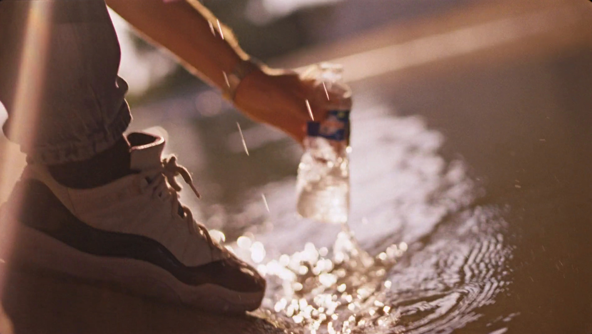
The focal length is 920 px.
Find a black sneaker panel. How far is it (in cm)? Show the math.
Position in the image: (127, 244)
Opposite edges: (22, 206), (262, 290)
Apparent span = √((262 - 22)² + (290 - 206)²) = 254 px
True span ≈ 26.1 cm
Depth = focal length × true span / apparent span = 920 × 26.1 / 254 = 94.5 cm
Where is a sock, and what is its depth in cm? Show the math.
Position in the image: (95, 168)
Opposite edges: (56, 180), (129, 157)
Apparent span = √((129 - 56)² + (180 - 157)²) = 77 px
True span ≈ 7.8 cm
Depth = focal length × true span / apparent span = 920 × 7.8 / 77 = 93.2 cm
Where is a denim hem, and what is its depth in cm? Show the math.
Position in the image: (83, 145)
Opposite edges: (36, 162), (131, 121)
Apparent span = √((131 - 36)² + (162 - 121)²) = 103 px
True span ≈ 10.4 cm
Depth = focal length × true span / apparent span = 920 × 10.4 / 103 = 92.9 cm
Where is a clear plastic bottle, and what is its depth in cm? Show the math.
Position in the image: (326, 152)
Opposite edges: (322, 222), (332, 64)
Apparent span = √((332 - 322)² + (222 - 64)²) = 158 px
True span ≈ 22.7 cm
Depth = focal length × true span / apparent span = 920 × 22.7 / 158 = 132.2 cm
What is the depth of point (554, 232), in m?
1.08
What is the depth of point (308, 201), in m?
1.43
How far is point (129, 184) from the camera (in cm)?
94.2
